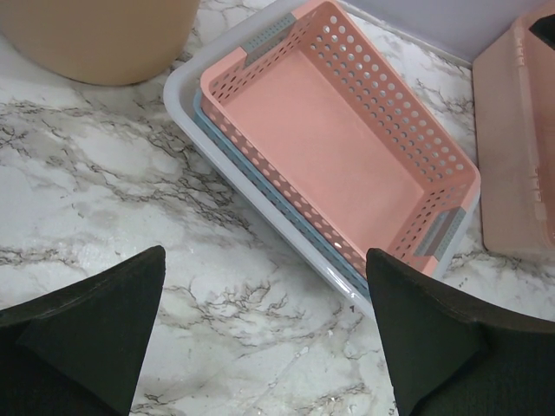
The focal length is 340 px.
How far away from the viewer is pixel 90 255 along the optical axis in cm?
34.7

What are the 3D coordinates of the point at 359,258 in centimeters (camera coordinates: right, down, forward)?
(7.6, 4.4, 32.6)

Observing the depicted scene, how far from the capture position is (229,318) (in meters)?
0.386

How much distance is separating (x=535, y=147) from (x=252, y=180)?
45.0 cm

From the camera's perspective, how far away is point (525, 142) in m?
0.522

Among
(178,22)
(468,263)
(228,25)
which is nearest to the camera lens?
(178,22)

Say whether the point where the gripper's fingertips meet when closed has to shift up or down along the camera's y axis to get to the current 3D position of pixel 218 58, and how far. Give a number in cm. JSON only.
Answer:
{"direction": "up", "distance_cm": 16.9}

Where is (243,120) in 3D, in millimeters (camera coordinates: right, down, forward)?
(-44, -108, 399)

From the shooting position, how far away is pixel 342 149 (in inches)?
17.64

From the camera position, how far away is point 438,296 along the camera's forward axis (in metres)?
0.089

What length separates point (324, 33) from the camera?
41.5 cm

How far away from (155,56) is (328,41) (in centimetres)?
20.7

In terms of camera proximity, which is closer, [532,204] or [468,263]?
[532,204]

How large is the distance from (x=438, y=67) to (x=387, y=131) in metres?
0.301

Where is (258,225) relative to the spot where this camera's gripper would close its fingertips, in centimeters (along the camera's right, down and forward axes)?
(-2.0, -0.2, 27.8)

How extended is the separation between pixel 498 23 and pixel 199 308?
2.295 feet

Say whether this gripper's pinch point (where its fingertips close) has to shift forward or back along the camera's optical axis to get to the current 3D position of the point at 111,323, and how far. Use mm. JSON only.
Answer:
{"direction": "back", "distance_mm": 48}

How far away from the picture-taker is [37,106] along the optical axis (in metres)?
0.360

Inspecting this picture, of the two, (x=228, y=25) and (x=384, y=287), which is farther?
(x=228, y=25)

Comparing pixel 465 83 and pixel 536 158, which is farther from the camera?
pixel 465 83

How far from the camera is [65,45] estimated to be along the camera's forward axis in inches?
12.49

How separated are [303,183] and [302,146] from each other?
49 mm

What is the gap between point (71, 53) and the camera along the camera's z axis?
1.078ft

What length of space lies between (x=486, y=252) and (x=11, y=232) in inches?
26.28

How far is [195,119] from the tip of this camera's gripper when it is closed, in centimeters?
22.0

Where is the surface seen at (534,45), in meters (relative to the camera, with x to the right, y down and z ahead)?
(0.419, -0.275, 0.554)

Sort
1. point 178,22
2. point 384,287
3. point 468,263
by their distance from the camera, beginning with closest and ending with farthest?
1. point 384,287
2. point 178,22
3. point 468,263
